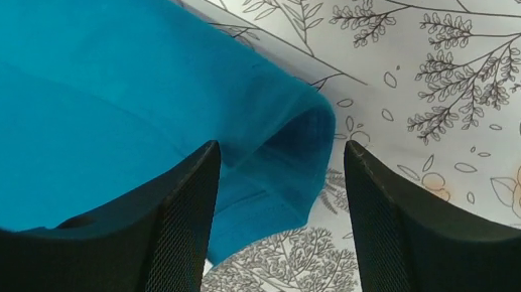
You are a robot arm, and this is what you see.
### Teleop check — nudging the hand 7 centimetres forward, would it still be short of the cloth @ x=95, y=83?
no

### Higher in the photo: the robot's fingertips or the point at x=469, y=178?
the robot's fingertips

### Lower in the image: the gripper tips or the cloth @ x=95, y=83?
the gripper tips

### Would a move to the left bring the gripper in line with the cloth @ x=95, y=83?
yes

